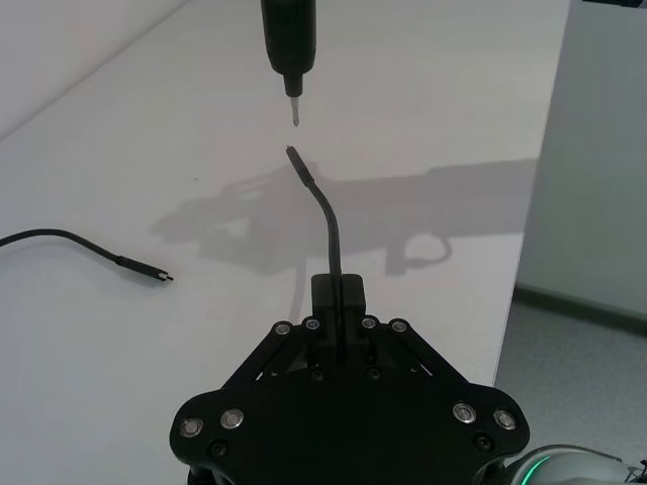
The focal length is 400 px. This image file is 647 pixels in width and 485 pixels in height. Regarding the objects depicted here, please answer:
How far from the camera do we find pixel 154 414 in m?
0.183

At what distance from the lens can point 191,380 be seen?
0.196 metres

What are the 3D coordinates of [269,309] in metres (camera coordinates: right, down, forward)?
(-0.030, 0.037, 0.226)

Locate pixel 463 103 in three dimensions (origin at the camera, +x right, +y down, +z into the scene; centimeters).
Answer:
(13.0, -13.0, 36.5)

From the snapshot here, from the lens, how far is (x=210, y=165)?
1.100ft

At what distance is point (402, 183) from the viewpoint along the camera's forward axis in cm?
30.0

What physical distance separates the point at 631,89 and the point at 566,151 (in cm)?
14.0

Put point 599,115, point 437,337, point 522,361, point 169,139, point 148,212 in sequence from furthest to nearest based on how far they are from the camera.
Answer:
point 522,361 → point 599,115 → point 169,139 → point 148,212 → point 437,337

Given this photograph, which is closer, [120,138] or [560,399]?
[120,138]

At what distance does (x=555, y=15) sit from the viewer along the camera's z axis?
42.6 centimetres

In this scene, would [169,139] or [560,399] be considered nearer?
[169,139]

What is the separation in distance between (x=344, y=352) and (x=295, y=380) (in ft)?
0.114

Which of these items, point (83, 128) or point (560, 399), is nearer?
point (83, 128)

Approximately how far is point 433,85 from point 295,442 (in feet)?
1.257

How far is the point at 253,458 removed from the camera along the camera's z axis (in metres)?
0.092

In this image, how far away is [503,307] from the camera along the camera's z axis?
217mm

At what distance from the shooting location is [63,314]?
0.225 meters

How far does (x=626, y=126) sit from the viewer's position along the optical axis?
0.704 metres

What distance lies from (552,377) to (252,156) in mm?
879

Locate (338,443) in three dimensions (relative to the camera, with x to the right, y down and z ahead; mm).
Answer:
(4, 48, 96)

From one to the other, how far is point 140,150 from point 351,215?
0.210 meters

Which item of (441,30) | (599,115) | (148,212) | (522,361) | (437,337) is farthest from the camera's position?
(522,361)

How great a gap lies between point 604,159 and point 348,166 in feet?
2.234
